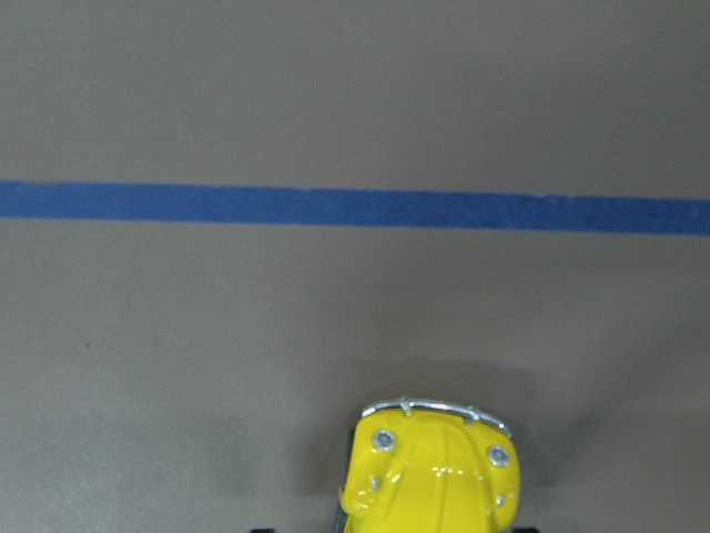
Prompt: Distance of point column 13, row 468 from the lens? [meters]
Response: 0.155m

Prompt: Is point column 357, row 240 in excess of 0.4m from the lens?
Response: no

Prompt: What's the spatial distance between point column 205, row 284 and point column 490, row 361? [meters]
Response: 0.086m

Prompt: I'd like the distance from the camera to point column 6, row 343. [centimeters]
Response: 14.7cm

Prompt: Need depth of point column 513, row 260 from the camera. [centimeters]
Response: 14.7cm

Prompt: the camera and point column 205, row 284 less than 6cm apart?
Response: no

